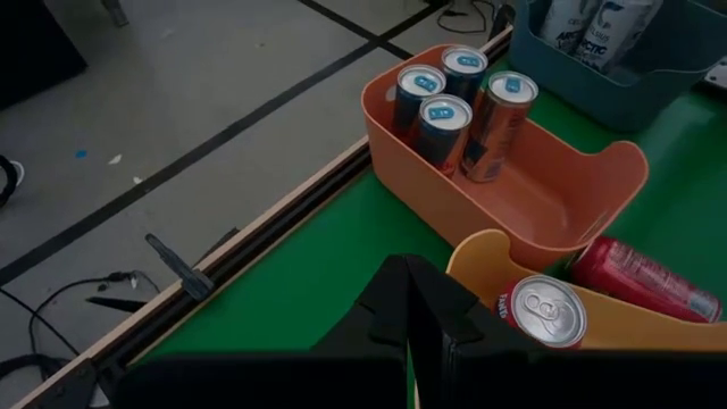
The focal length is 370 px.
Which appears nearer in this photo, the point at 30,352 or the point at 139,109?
the point at 30,352

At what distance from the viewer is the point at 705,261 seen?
1.420ft

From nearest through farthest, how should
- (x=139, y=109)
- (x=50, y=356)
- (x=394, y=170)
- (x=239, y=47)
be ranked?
1. (x=394, y=170)
2. (x=50, y=356)
3. (x=139, y=109)
4. (x=239, y=47)

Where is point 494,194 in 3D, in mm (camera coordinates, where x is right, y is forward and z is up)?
(167, 478, 18)

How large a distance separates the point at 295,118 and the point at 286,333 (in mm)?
1517

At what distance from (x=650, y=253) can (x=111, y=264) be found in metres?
1.549

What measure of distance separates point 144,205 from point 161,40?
118.1 cm

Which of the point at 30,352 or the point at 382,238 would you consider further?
the point at 30,352

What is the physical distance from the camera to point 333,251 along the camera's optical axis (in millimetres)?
434

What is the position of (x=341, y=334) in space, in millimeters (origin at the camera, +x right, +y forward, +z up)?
(-4, 62, -21)

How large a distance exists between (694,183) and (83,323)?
5.278 feet

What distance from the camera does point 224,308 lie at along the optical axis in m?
0.392

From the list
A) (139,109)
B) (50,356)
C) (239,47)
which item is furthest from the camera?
(239,47)

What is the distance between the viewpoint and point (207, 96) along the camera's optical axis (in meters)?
1.842

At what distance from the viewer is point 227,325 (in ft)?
1.253

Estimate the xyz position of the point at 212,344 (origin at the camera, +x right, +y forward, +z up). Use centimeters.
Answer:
(-15.6, 37.1, -13.8)

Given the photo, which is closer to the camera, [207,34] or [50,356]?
[50,356]

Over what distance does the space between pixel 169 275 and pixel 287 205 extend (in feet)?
3.515

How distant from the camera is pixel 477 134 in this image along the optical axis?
433mm

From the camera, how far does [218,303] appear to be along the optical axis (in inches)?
15.53

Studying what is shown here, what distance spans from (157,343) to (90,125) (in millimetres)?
1793

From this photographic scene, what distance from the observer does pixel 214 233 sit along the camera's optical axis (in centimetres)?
139.8

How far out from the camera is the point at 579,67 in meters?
0.522
